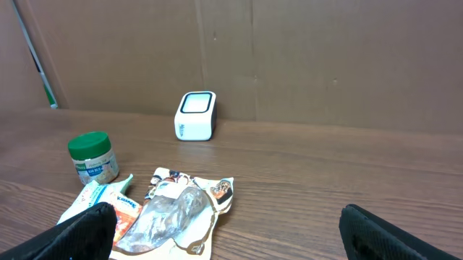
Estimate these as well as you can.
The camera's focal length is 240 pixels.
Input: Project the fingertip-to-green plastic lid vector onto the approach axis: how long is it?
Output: around 28.1 centimetres
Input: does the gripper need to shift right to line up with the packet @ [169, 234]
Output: no
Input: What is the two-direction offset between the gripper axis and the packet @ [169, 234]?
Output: 7.7 centimetres to the left; 17.4 centimetres down
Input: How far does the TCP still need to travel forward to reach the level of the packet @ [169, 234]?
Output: around 14.2 centimetres
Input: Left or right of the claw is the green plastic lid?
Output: left
